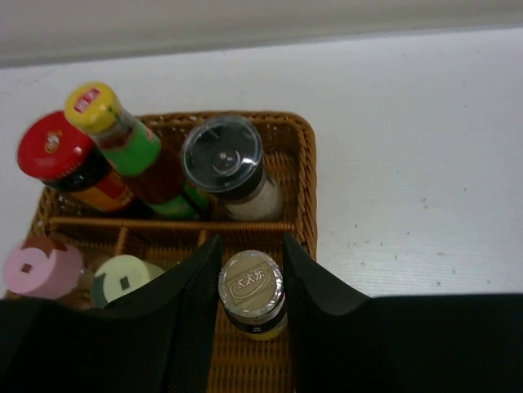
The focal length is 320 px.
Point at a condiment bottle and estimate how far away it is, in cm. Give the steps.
Pixel: (145, 163)
Edges: (119, 175), (157, 136)
Apparent size = √((157 - 119)² + (175 - 136)²) = 54 px
Physical size ≈ 4.1 cm
Distance = focal length × physical size / apparent size = 320 × 4.1 / 54 = 24.3 cm
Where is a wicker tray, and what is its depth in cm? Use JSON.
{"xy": [246, 364], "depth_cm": 30.0}
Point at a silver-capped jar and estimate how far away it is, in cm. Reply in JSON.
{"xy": [249, 280], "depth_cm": 12.8}
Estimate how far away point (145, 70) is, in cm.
48.3
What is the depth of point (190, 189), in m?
0.302
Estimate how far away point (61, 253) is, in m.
0.259
